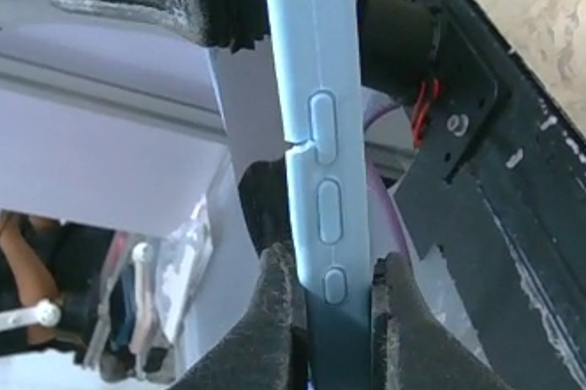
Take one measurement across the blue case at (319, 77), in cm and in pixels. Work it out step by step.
Physical span ≈ 1.1 cm
Opposite edges: (278, 82), (359, 74)
Span in pixels = √((359 - 278)² + (82 - 74)²) = 81 px
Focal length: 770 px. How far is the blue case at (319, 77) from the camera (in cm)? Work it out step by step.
Depth = focal length · physical span / span in pixels = 770 · 1.1 / 81 = 10.5 cm
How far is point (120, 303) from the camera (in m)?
1.404
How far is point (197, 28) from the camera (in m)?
0.135
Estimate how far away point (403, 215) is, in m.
0.505
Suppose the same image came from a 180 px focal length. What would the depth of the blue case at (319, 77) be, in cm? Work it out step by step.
Depth = focal length · physical span / span in pixels = 180 · 1.1 / 81 = 2.4 cm
